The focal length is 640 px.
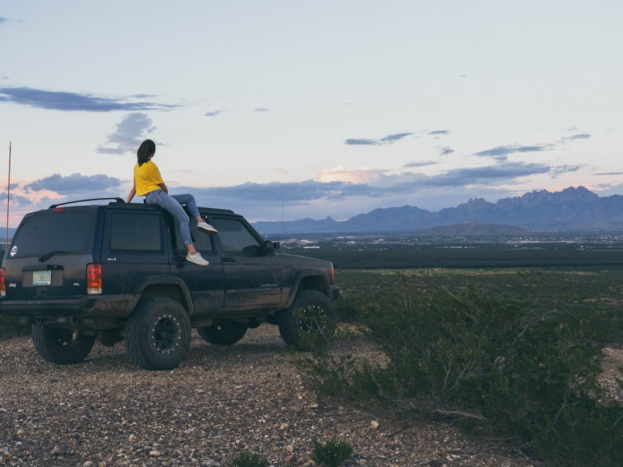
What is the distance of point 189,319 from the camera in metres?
9.46

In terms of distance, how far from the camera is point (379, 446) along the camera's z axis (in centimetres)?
632

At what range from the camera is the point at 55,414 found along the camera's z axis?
274 inches

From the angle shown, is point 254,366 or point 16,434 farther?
point 254,366

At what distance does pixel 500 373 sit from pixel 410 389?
0.98 m

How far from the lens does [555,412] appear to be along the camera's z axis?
618 centimetres

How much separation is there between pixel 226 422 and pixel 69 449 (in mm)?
1569

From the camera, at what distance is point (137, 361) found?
8.72 m

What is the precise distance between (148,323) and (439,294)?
3891 millimetres

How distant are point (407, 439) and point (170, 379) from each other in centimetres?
339

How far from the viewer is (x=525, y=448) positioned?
6318mm

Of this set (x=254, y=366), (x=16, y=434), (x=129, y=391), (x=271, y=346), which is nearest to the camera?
(x=16, y=434)

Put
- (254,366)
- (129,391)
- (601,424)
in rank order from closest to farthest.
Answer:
(601,424)
(129,391)
(254,366)

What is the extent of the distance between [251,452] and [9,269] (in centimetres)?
505

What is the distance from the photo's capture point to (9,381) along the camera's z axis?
904 cm

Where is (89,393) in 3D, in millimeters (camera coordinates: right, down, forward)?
(-2678, 1934, 7766)

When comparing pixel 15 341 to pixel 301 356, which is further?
pixel 15 341

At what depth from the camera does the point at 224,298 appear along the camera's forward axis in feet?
32.2

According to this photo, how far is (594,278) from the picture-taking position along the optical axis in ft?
201

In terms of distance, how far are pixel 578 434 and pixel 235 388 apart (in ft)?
13.4

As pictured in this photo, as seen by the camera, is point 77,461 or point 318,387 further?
point 318,387

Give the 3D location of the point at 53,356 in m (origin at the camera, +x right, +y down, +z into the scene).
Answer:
(-3.96, 1.88, 9.87)

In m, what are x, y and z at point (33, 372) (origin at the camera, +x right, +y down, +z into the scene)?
(-4.13, 2.07, 9.56)
